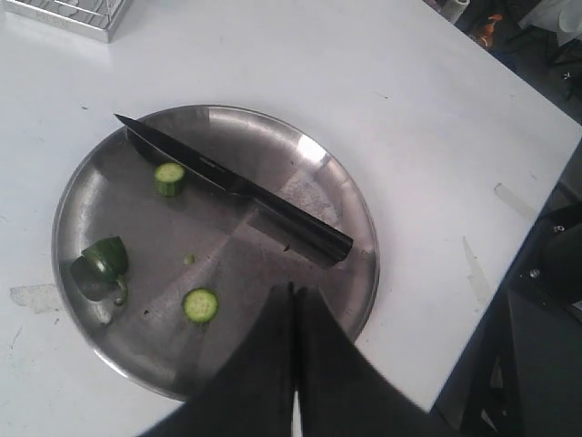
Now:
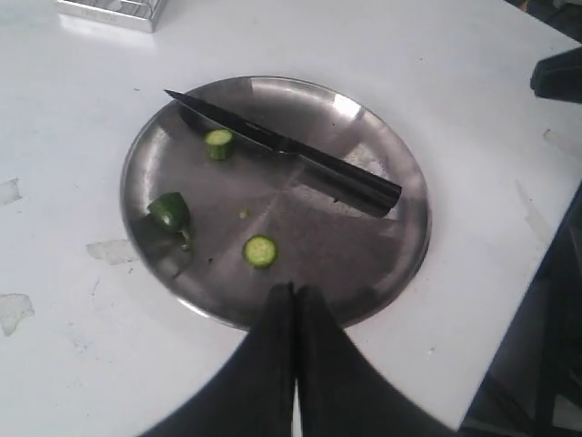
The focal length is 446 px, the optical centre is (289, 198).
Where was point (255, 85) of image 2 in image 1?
[212, 115]
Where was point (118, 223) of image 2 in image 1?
[48, 264]
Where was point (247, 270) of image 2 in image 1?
[185, 327]
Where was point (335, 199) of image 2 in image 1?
[285, 248]
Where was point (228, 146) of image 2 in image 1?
[179, 183]
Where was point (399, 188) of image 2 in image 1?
[351, 240]
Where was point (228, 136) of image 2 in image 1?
[180, 172]
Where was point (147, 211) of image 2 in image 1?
[81, 254]
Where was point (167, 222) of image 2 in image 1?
[102, 269]
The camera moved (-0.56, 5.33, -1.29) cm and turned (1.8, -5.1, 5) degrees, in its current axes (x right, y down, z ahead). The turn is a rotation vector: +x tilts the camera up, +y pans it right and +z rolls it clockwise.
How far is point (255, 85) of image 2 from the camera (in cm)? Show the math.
Same point in image 1: (212, 115)
Lens distortion: small
With the camera's turn undone = (212, 115) rotated by (-1.8, 5.1, -5) degrees = (246, 135)
Disparity in y = 135 - 85 = 50 px
Pixels from centre = 135 - 198 = -63 px
Depth = (focal length × move down - pixels from centre × move ahead) / disparity = (446 × 5.33 - (-63) × (-1.29)) / 50 = (2377.18 - 81.27) / 50 = 2295.91 / 50 = 45.9 cm
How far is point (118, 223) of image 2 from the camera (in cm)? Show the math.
Same point in image 1: (48, 264)
Lens distortion: small
With the camera's turn undone = (48, 264) rotated by (-1.8, 5.1, -5) degrees = (103, 294)
Disparity in y = 294 - 223 = 71 px
Pixels from centre = 294 - 198 = 96 px
Depth = (focal length × move down - pixels from centre × move ahead) / disparity = (446 × 5.33 - 96 × (-1.29)) / 71 = (2377.18 - (-123.84)) / 71 = 2501.02 / 71 = 35.2 cm
